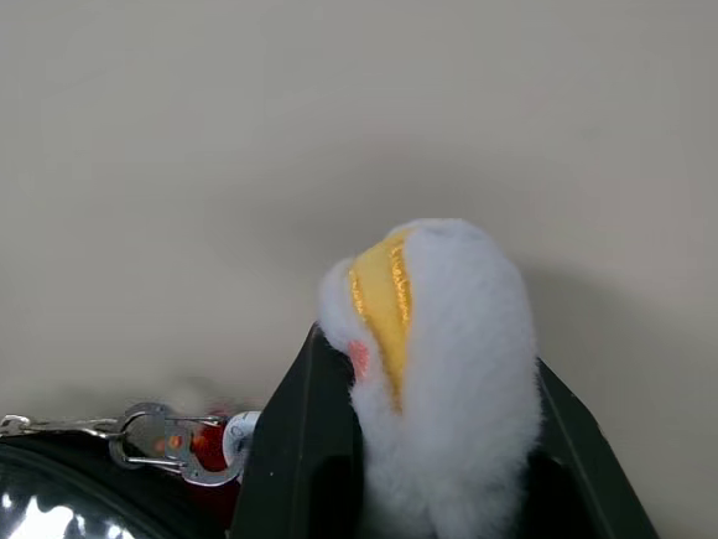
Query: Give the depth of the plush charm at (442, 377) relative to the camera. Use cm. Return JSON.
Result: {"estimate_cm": 6.0}
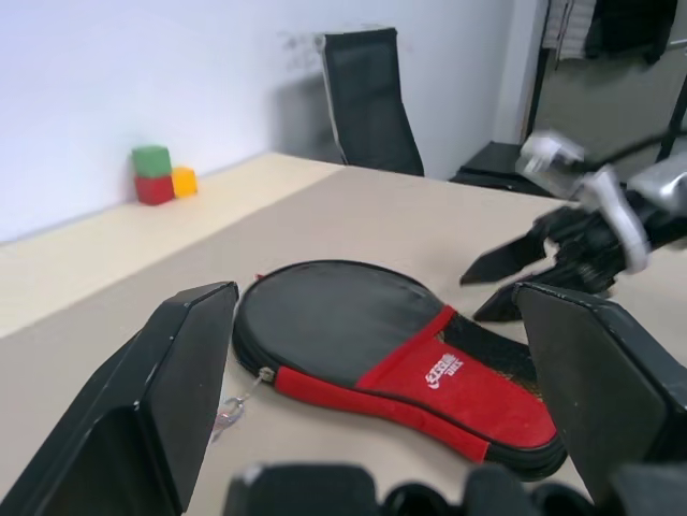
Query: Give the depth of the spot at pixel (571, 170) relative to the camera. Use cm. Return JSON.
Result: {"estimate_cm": 27.0}
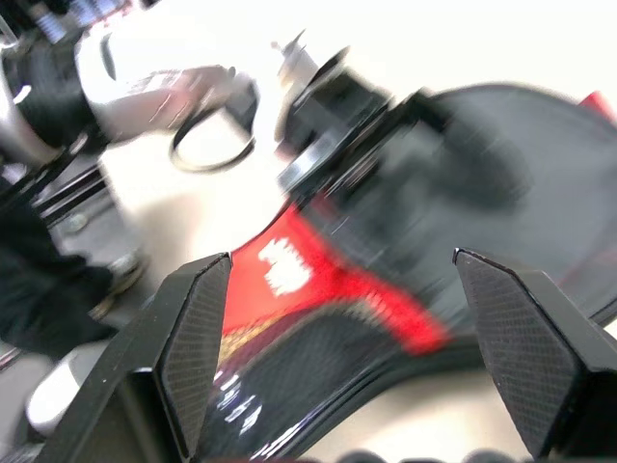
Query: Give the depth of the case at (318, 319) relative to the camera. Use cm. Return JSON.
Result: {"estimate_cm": 18.7}
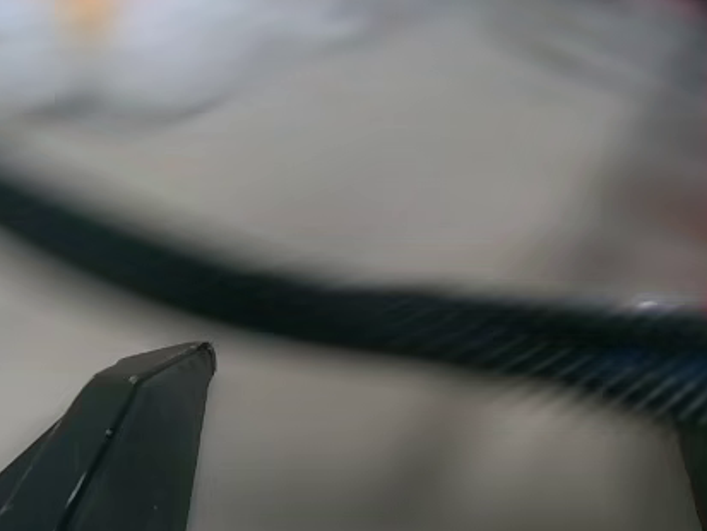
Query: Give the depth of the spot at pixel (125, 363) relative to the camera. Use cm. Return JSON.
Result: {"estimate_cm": 8.3}
